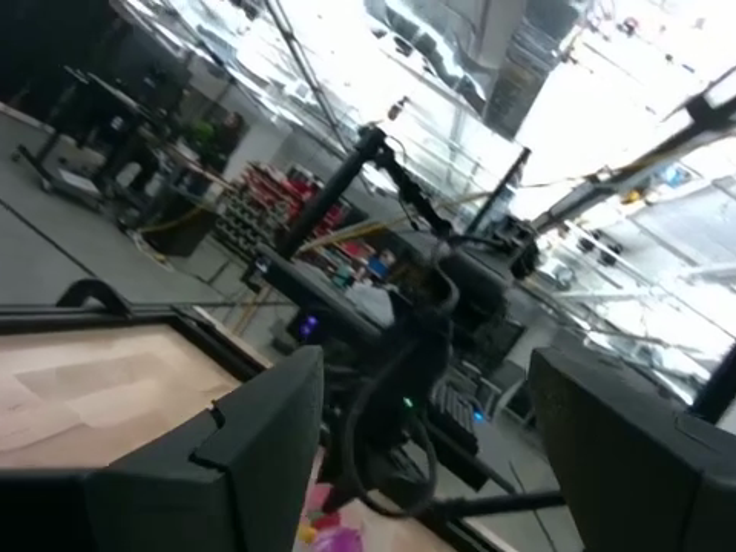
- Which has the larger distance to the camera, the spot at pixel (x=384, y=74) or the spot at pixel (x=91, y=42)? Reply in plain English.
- Between the spot at pixel (x=91, y=42) and the spot at pixel (x=384, y=74), the one that lies farther from the camera is the spot at pixel (x=384, y=74).
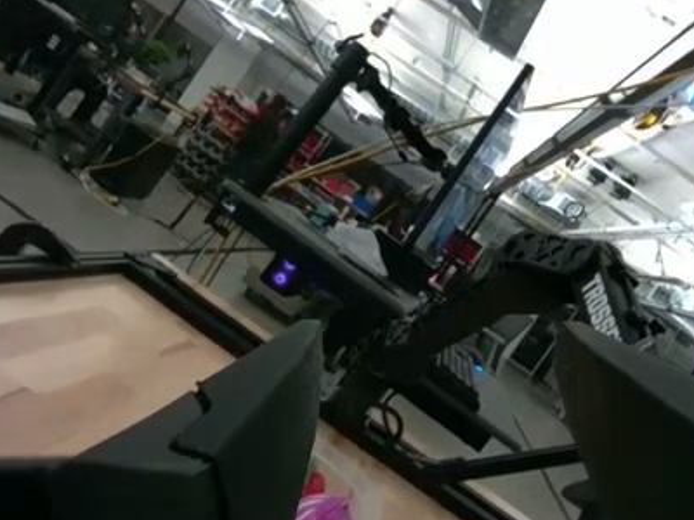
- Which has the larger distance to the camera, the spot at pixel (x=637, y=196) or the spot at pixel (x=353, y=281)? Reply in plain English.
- Between the spot at pixel (x=353, y=281) and the spot at pixel (x=637, y=196), the one that lies farther from the camera is the spot at pixel (x=637, y=196).
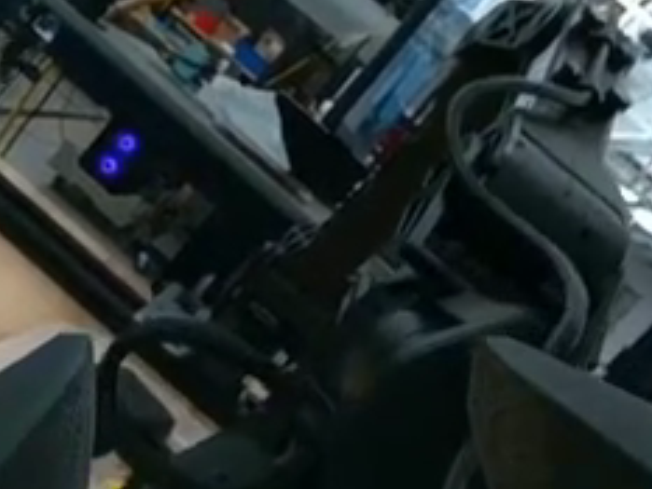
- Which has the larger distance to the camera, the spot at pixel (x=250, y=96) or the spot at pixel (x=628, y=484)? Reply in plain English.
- Between the spot at pixel (x=628, y=484) and the spot at pixel (x=250, y=96), the one that lies farther from the camera is the spot at pixel (x=250, y=96).
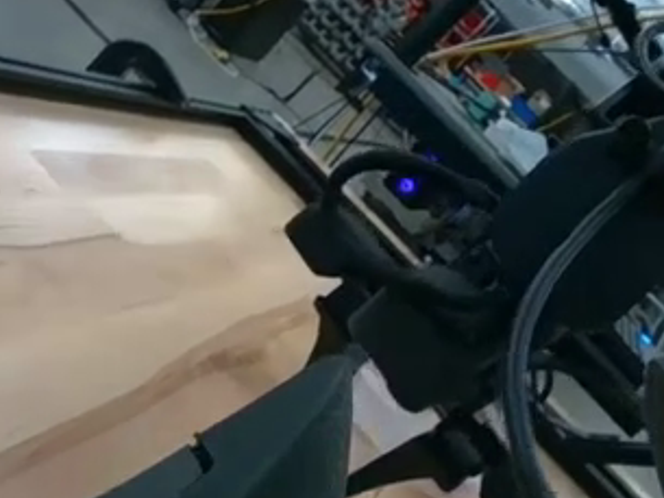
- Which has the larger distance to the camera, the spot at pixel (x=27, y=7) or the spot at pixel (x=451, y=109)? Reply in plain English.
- Between the spot at pixel (x=451, y=109) and the spot at pixel (x=27, y=7), the one that lies farther from the camera is the spot at pixel (x=27, y=7).
